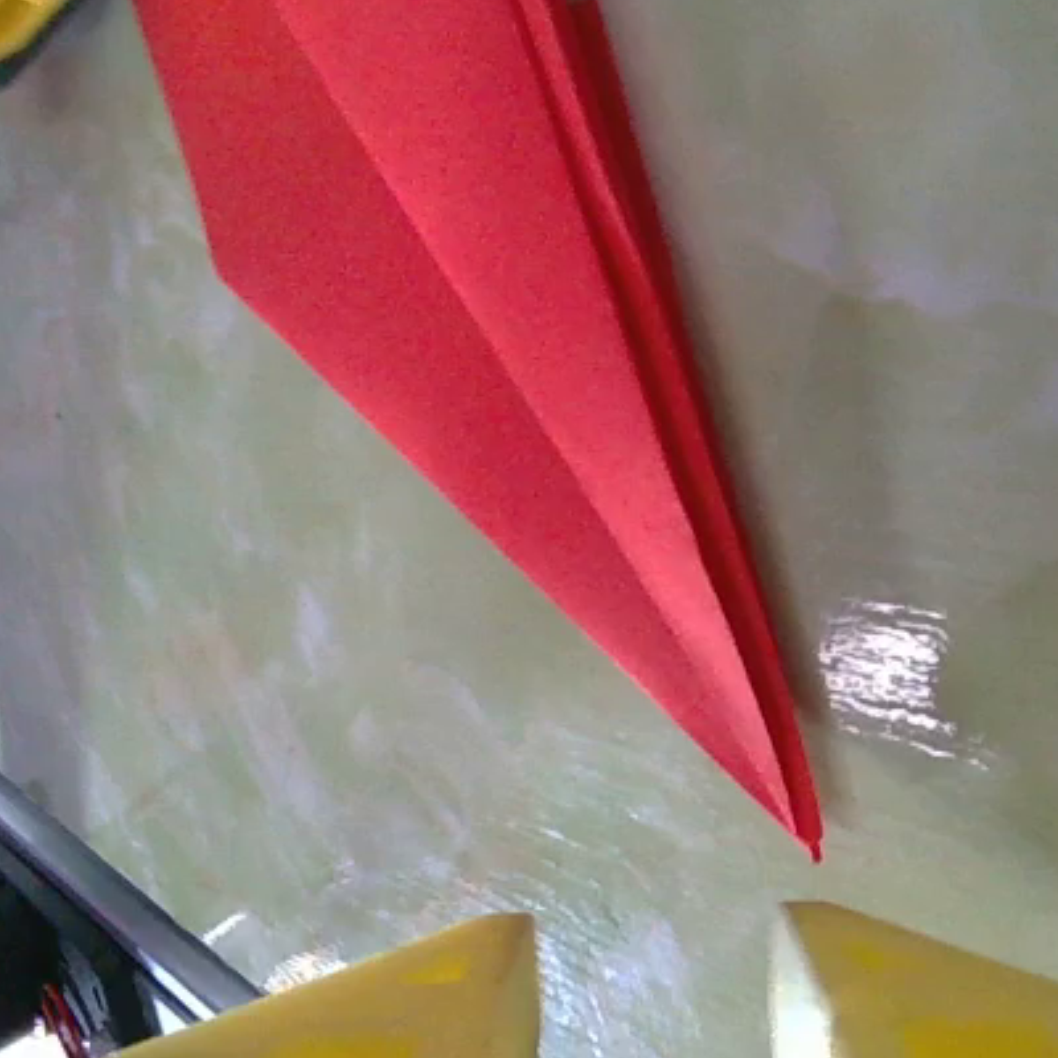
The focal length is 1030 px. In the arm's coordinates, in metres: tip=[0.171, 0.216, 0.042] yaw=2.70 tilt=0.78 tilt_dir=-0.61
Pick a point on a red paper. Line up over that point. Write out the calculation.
Red paper: at (427, 194)
Spot straight below the gripper: (851, 813)
Offset right in the image ≈ -0.061 m
Offset up in the image ≈ 0.066 m
Image right, in the arm's axes = (cos(yaw), sin(yaw)) = (cos(2.70), sin(2.70)) = (-0.904, 0.427)
Image up, in the arm's axes = (-sin(yaw), cos(yaw)) = (-0.427, -0.904)
Move = offset right × image right + offset up × image up = -0.061 × (-0.904, 0.427) + 0.066 × (-0.427, -0.904) = (0.027, -0.086) m
Target = tip + move = (0.171, 0.216) + (0.027, -0.086) = (0.198, 0.130) m
Distance to move = √(0.027² + (-0.086)²) = 0.090 m
Already lined up (within 0.02 m)? 0.090 ≥ 0.02, so no
